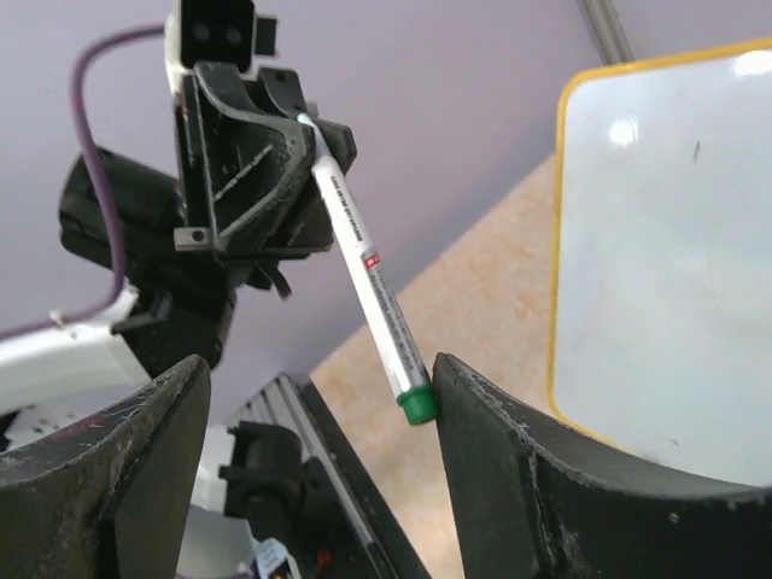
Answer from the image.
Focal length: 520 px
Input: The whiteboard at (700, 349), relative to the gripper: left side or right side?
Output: right
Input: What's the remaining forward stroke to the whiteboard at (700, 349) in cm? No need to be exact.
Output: 10
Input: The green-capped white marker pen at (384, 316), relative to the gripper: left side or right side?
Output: right
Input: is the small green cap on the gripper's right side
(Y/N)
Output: Y
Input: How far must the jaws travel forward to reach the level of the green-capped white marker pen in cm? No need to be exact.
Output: 1
